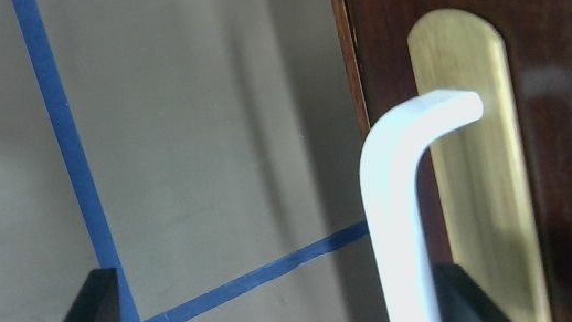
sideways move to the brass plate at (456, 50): 5.3 cm to the right
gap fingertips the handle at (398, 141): 6.1 cm
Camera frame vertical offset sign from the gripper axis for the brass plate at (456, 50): up
